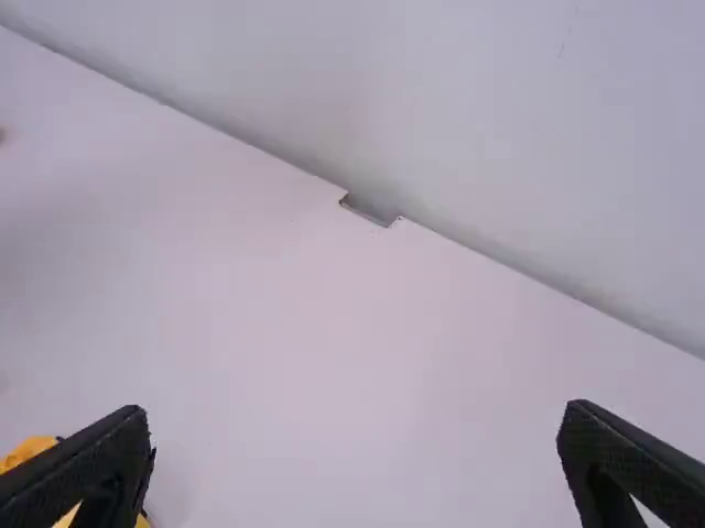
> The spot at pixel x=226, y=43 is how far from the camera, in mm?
501 millimetres
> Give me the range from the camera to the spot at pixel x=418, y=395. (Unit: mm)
332 millimetres
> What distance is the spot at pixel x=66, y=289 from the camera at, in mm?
346 millimetres
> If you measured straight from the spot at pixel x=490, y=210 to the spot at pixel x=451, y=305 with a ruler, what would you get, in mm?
119 millimetres
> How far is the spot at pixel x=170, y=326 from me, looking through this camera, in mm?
339 millimetres
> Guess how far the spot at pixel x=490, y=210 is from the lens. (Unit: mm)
454 millimetres
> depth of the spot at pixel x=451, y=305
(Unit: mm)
405 millimetres
